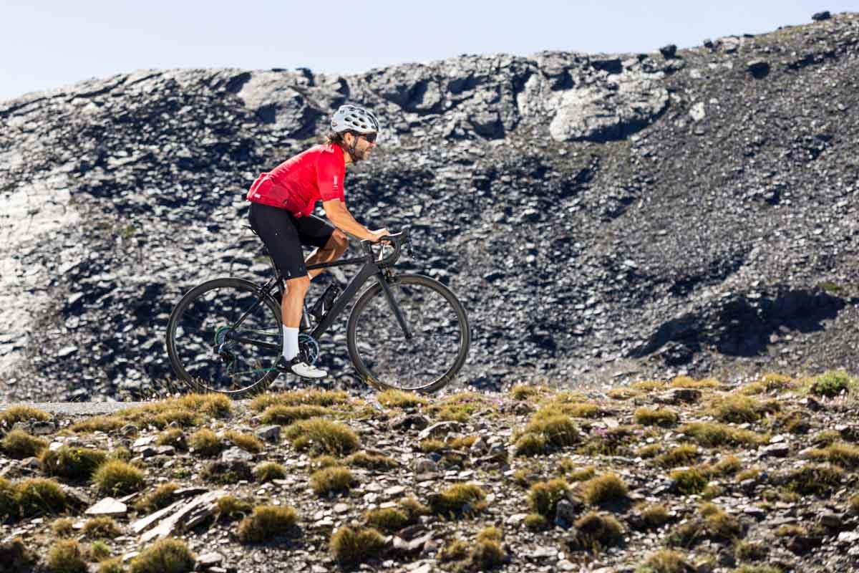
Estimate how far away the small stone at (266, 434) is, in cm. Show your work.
Endpoints: (254, 433), (280, 433)
Physical span: about 31.0 cm
Span in pixels = 280 - 254 = 26 px
Focal length: about 1720 px
Distance from the camera = focal length * physical span / span in pixels = 1720 * 31.0 / 26 = 2050.8 cm
